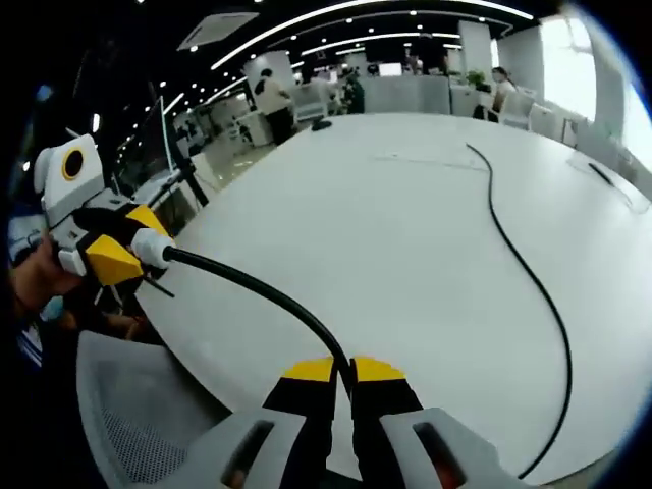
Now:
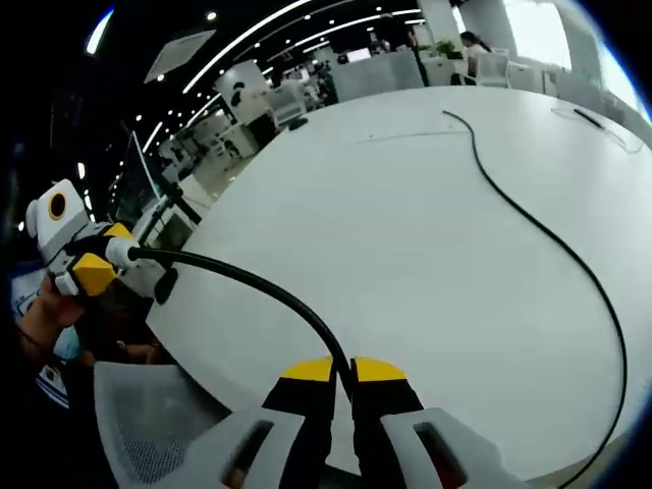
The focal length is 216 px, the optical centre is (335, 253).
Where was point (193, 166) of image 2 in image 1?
[203, 144]
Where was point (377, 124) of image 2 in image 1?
[400, 144]
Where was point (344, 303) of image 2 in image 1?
[350, 315]
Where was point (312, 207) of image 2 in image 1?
[327, 215]
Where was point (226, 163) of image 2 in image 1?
[237, 148]
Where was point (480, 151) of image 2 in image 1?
[494, 191]
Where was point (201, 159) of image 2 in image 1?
[213, 138]
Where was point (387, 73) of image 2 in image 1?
[414, 92]
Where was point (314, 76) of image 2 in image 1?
[341, 80]
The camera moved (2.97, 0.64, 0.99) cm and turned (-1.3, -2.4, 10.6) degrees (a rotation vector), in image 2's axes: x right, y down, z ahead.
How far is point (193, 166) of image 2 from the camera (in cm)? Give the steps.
Match in image 1: (203, 144)
Lens distortion: too large to triangulate
Estimated depth ≈ 431.1 cm
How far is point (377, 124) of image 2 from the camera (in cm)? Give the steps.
Match in image 1: (400, 144)
Lens distortion: too large to triangulate
Estimated depth ≈ 52.8 cm
